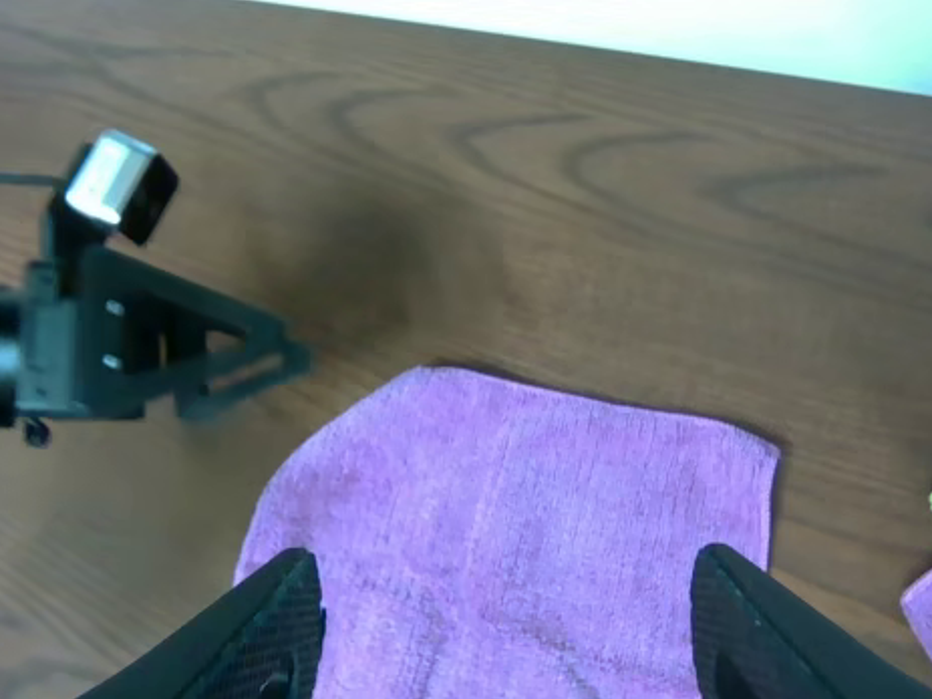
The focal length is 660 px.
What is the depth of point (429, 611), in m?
0.375
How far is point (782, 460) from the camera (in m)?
0.370
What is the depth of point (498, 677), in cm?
35.5
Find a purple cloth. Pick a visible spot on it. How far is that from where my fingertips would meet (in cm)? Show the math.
Where the fingertips would meet: at (495, 597), depth ≈ 9.5 cm
Purple cloth: at (506, 508), depth ≈ 38.7 cm
Forward = object depth − fingertip depth = 38.7 − 9.5 = 29.2 cm
Right of the fingertips ≈ 0.6 cm
Down from the fingertips ≈ 5.5 cm
Total distance = √(forward² + right² + down²) = √(29.2² + 0.6² + 5.5²) = 29.7 cm
